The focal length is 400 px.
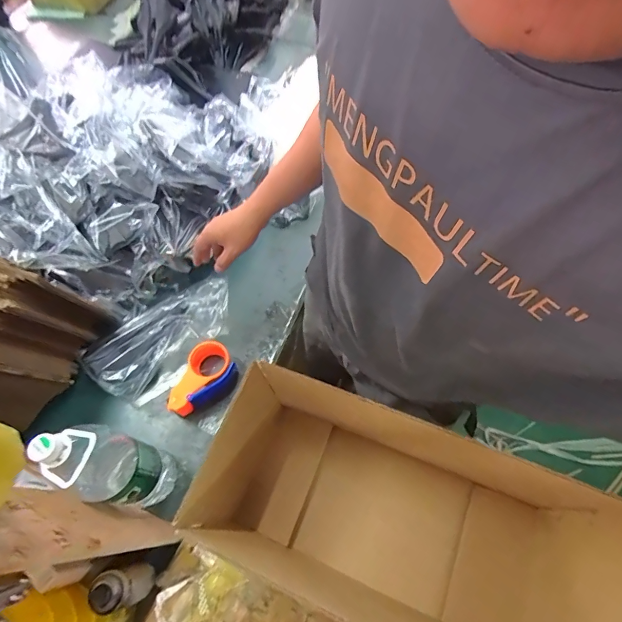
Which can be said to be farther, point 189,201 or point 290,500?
point 189,201

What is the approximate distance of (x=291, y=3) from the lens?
1430mm

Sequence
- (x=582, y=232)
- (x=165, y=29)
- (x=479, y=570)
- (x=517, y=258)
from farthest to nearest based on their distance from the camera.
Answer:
1. (x=165, y=29)
2. (x=479, y=570)
3. (x=517, y=258)
4. (x=582, y=232)

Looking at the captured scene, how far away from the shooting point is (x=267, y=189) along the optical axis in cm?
61.7

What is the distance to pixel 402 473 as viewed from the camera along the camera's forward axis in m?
0.841

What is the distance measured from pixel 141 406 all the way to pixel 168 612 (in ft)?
1.252

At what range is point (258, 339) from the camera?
0.885m

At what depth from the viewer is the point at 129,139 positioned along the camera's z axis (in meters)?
0.918

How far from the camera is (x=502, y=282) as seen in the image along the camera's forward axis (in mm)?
243

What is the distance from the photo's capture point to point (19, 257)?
74.7 centimetres

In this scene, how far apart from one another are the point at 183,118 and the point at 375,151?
0.819 m

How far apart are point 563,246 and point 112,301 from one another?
87.6 cm

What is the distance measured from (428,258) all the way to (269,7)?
153.8cm

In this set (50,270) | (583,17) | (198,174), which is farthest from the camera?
(198,174)

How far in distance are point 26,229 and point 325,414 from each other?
0.735 metres

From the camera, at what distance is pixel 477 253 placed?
0.242 meters

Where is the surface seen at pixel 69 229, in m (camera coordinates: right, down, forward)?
(-0.484, -0.163, 0.797)

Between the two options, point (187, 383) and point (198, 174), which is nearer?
point (187, 383)

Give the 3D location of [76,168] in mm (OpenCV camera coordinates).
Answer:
(-496, -301, 842)

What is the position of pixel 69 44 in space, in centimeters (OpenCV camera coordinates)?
(-91.0, -100.3, 149.9)

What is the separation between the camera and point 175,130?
89.7 cm

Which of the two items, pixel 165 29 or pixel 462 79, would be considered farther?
pixel 165 29

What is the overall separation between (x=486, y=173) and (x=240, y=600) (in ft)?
2.154
